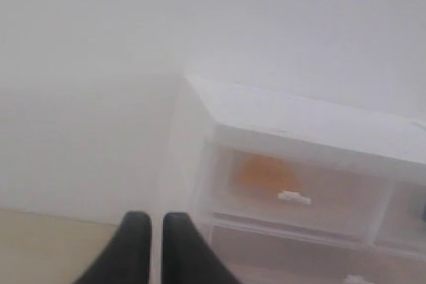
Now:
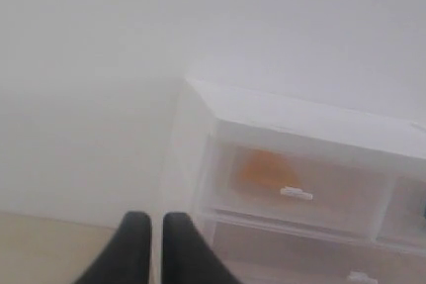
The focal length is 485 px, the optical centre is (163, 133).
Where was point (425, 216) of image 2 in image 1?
[423, 219]
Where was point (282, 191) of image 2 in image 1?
[280, 195]
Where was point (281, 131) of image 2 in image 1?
[280, 135]
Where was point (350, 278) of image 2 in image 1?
[347, 281]
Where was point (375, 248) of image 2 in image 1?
[372, 252]
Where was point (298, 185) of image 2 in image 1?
[297, 189]
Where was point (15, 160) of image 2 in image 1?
[12, 158]
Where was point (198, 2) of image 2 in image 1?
out of view
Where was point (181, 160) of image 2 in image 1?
[179, 161]
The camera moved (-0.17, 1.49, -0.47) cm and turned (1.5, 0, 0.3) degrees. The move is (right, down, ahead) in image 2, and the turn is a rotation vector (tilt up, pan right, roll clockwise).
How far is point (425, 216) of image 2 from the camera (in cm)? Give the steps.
Same point in image 1: (423, 219)
Lens distortion: too large to triangulate
Depth ≈ 50.7 cm
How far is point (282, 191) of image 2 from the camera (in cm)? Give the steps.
Same point in image 1: (280, 195)
Lens distortion: small
Corrected for the turn = (280, 195) rotated by (-1.5, 0, -0.3) degrees = (281, 207)
Shift in y = 207 - 191 = 16 px
Pixels from centre = 207 - 133 = 74 px
Depth = (focal length * move down - pixels from centre * move ahead) / shift = (485 * 1.49 - 74 * (-0.47)) / 16 = (722.65 - (-34.78)) / 16 = 757.43 / 16 = 47.3 cm
